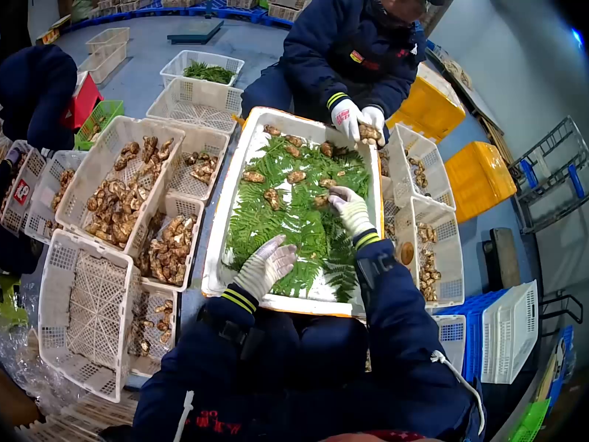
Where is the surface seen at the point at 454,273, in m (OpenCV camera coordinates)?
(0.788, 0.258, 0.876)

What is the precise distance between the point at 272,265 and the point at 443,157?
4.894 ft

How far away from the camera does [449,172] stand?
1298mm

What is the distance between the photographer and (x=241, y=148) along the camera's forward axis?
588 millimetres

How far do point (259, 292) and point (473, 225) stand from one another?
199.6 cm

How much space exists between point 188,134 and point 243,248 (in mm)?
746

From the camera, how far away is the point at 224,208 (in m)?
0.513

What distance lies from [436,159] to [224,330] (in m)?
1.409

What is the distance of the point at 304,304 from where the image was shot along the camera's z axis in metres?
0.486

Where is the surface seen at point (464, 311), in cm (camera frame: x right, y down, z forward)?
(92.9, 49.0, 89.3)

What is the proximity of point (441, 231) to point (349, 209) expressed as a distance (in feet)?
2.731

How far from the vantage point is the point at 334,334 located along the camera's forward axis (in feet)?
1.575

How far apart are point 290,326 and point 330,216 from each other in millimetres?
352

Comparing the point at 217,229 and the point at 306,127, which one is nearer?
the point at 217,229

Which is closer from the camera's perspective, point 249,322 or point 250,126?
point 249,322

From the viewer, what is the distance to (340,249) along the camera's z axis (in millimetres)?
672

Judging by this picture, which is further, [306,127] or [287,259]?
[306,127]

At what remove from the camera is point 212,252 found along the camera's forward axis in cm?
47.0

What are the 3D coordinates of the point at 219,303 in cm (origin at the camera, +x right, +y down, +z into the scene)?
(-13.7, 15.4, 38.2)

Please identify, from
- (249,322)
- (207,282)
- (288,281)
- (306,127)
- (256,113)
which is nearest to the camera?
(249,322)

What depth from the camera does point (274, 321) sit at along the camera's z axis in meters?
0.447

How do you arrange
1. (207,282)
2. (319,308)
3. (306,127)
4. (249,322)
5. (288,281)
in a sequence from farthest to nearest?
(306,127) > (288,281) > (319,308) > (207,282) > (249,322)

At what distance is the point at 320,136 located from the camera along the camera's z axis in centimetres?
75.1
